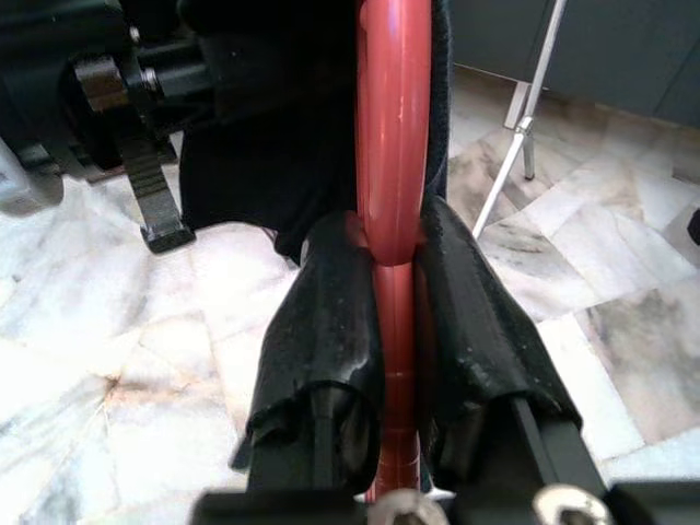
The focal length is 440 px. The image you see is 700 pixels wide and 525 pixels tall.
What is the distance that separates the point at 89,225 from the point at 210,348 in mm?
563

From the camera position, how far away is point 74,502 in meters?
0.784

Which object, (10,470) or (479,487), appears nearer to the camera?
(479,487)

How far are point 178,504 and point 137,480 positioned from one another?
0.312 feet

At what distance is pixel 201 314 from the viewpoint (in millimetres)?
1033

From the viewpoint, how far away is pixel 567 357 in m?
0.961

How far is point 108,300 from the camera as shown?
1.060 meters

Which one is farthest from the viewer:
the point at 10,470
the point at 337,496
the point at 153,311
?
the point at 153,311

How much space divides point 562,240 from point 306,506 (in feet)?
4.145

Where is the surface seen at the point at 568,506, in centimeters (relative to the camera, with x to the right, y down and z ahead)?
(3.0, 3.5, 6.2)

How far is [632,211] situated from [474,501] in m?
1.438

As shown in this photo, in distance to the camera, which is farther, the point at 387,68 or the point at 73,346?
the point at 73,346

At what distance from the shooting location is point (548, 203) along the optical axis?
127.8 centimetres

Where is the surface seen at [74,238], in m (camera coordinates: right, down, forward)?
(-0.756, -0.051, 1.190)

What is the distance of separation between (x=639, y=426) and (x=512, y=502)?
101.3cm

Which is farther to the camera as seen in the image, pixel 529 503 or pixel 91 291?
pixel 91 291

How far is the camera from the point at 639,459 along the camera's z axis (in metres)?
0.828

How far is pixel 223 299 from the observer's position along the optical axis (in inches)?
41.71

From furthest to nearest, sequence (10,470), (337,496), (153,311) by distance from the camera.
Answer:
(153,311) → (10,470) → (337,496)

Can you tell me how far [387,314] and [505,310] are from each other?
18mm

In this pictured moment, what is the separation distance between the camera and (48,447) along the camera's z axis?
843 mm

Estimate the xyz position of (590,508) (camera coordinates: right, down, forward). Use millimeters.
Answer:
(33, 35, 62)

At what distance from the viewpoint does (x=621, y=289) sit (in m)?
1.077
